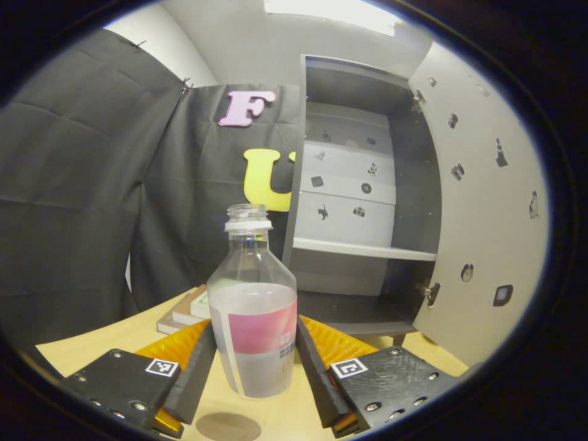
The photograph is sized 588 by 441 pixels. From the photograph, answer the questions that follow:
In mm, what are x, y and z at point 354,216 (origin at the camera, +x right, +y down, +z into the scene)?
(219, -16, 684)

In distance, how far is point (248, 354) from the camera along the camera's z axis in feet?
0.299

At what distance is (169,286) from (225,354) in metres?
0.961

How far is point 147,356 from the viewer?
58 mm

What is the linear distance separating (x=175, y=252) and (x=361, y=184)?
899 mm

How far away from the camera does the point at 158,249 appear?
799 millimetres

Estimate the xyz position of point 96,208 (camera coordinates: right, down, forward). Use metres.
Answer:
(-0.809, -0.063, 0.499)

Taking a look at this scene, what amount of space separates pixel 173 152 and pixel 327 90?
82.7cm

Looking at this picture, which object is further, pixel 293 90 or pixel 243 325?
pixel 293 90

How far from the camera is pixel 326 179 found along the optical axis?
2.285 feet

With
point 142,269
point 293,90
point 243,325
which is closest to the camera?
point 243,325

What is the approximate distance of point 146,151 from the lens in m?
0.758

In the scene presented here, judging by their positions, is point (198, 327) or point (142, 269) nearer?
point (198, 327)

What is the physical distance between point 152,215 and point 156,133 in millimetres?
541

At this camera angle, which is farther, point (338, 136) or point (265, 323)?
point (338, 136)

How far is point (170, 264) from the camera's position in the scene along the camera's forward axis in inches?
31.89

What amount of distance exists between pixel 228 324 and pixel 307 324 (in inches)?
2.34

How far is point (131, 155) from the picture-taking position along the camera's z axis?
0.666 metres

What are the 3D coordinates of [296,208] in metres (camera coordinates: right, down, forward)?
(0.005, -0.026, 0.372)

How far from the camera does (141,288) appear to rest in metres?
0.780

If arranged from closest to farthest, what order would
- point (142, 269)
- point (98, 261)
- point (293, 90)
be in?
point (98, 261)
point (142, 269)
point (293, 90)

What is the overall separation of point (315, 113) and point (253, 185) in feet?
1.519

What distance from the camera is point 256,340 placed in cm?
9.2
